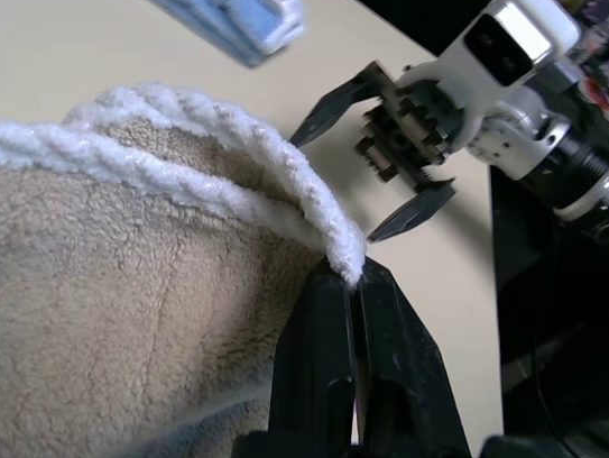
**Range to the spot at column 344, row 180?**
The spot at column 344, row 180 sits about 37.4 cm away.

**distance from camera to the spot at column 254, row 366?**
I'd say 17.1 cm.

**Tell me how far into the scene the spot at column 264, row 291 sits, measured from the camera.**
About 18.1 cm from the camera.

**Can you tell how far the spot at column 221, row 350 is from the camera?**
Close to 17.1 cm.

**Identify the one closer to the camera: the spot at column 384, row 213 or the spot at column 256, row 147.**
The closer one is the spot at column 256, row 147.

**Give me the range from the camera to the spot at column 334, row 365.**
Close to 10.6 cm.

**Compute the norm of the vector from the spot at column 256, row 147 to the spot at column 254, row 366.**
They're about 8.5 cm apart.

